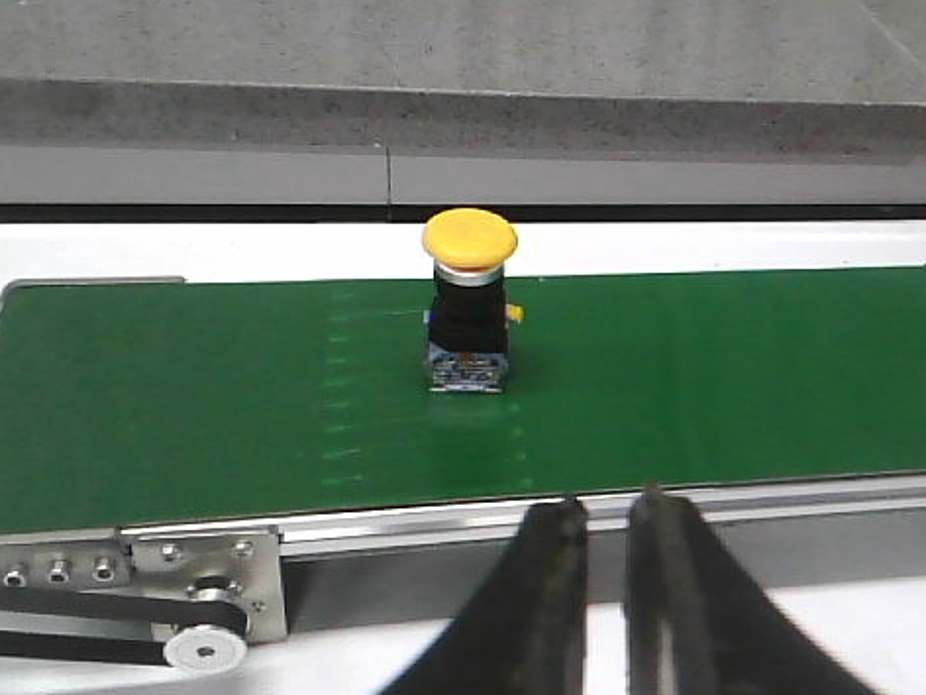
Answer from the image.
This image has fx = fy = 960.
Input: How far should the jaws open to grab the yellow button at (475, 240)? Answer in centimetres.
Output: About 3.7 cm, judging by the image.
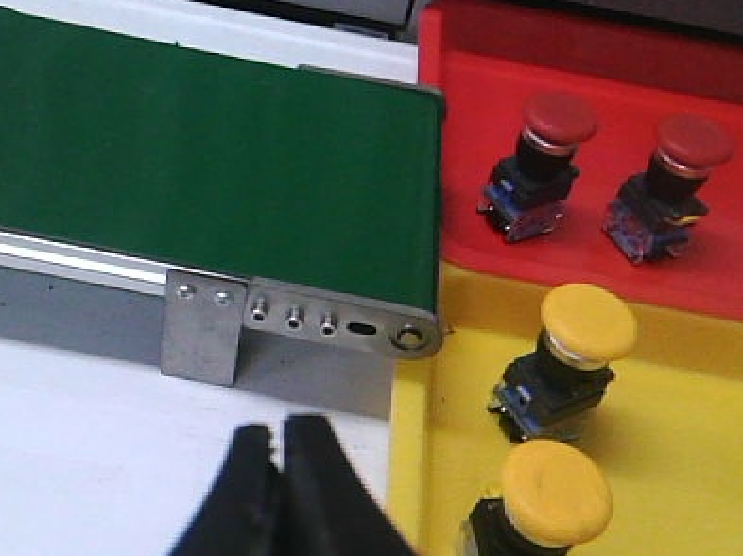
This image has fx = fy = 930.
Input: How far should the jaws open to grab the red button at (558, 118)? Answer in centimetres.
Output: About 3.5 cm, judging by the image.
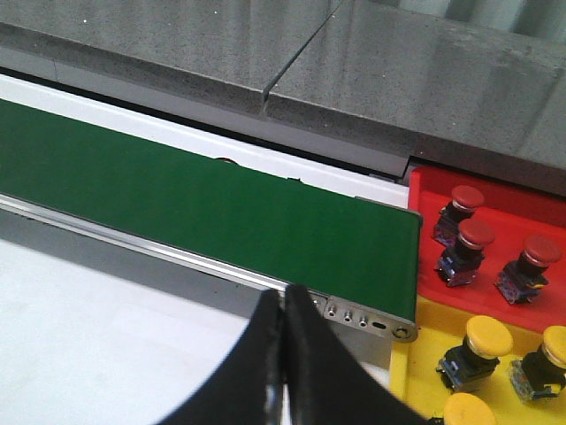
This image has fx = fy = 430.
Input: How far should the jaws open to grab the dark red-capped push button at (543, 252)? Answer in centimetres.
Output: About 3.6 cm, judging by the image.
